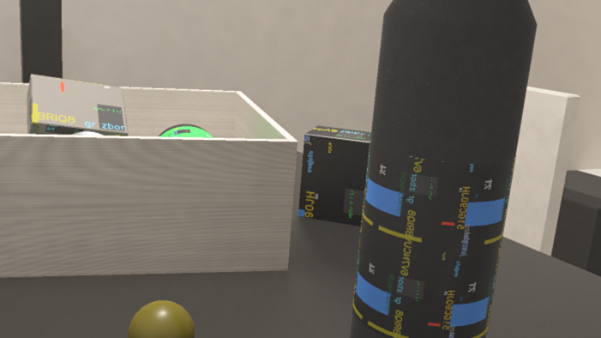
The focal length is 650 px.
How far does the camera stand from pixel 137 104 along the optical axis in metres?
0.81

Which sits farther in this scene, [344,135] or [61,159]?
[344,135]

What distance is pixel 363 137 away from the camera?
725mm

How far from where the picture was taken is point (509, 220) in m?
1.75

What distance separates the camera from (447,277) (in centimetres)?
38.5

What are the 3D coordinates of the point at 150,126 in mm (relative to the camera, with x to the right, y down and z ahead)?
(-190, -54, 819)

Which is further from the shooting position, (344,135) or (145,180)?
(344,135)

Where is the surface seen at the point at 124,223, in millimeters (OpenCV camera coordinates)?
(-148, 46, 543)

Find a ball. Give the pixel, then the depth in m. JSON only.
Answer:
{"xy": [161, 334], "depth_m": 0.400}

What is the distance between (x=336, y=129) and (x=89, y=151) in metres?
0.32

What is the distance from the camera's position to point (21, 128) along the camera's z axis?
0.78 meters

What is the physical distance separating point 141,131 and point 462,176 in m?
0.54

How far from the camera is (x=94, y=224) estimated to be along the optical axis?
0.54 m

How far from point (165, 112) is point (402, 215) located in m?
0.50

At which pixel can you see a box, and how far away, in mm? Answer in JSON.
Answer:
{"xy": [75, 107], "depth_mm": 607}

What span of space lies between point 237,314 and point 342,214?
255 millimetres

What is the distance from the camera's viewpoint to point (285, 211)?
57.7cm

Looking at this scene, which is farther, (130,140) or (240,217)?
(240,217)

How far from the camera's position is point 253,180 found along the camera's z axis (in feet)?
1.84
